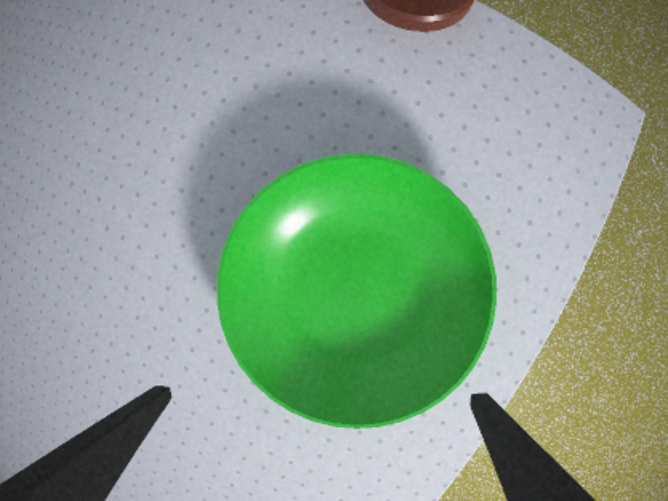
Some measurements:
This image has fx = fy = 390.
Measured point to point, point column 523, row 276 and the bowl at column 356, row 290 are 12.3 cm apart.
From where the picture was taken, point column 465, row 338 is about 24.3 cm away.
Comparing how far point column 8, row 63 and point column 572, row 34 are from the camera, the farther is point column 572, row 34.
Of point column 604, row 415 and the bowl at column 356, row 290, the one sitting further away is point column 604, row 415.
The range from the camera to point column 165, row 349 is 29.2 cm.
